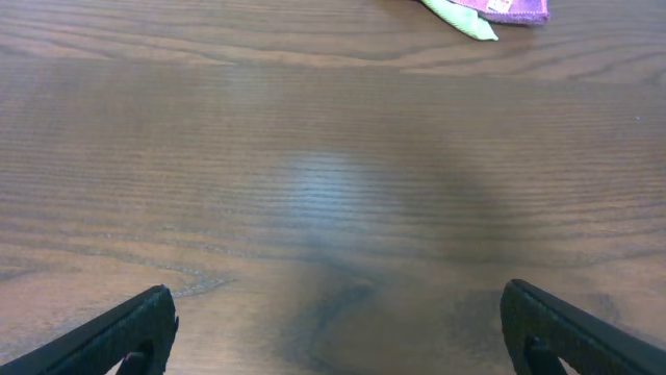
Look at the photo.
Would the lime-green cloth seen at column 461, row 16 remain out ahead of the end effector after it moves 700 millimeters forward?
No
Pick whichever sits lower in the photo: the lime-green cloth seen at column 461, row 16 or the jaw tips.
The jaw tips
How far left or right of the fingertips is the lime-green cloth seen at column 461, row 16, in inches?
right 4.7
